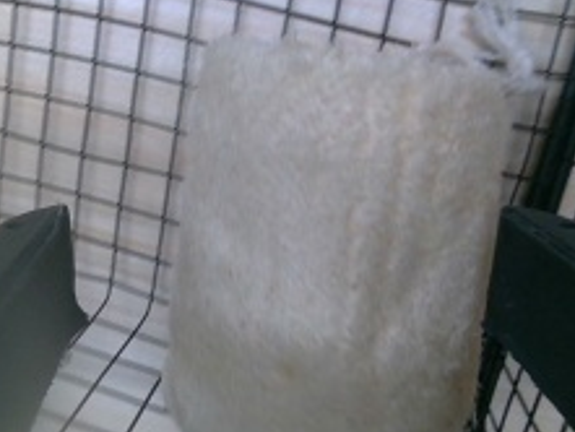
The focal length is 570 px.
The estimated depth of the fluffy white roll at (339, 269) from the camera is 4 in.
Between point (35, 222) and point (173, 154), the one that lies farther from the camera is point (173, 154).
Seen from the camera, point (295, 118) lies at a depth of 4 in.
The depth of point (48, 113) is 6 in.
